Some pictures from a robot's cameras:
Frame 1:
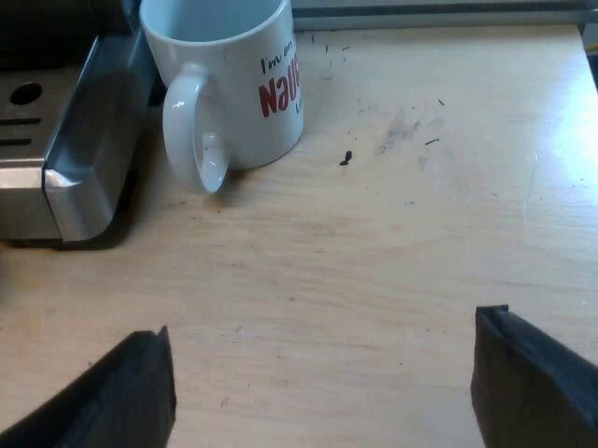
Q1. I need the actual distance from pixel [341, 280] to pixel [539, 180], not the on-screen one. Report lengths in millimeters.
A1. Around 135mm

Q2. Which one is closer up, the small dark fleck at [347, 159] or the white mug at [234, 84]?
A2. The white mug

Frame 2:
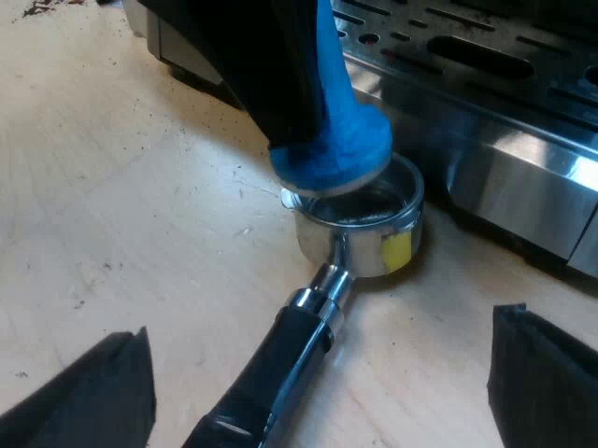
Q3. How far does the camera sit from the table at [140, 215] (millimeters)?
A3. Around 308mm

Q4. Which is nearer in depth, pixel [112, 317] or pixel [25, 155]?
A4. Pixel [112, 317]

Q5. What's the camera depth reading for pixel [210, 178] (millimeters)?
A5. Around 323mm

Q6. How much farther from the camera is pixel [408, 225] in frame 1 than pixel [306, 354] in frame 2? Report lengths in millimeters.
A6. 112mm

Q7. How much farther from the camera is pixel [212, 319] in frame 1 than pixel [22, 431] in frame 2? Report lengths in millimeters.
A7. 236mm

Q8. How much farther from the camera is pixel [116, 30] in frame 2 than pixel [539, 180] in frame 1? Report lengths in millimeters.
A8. 105mm

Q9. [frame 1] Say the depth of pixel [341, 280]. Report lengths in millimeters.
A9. Around 312mm

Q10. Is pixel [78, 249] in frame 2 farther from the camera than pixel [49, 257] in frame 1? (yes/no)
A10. No

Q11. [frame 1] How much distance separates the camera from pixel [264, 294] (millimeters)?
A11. Around 311mm

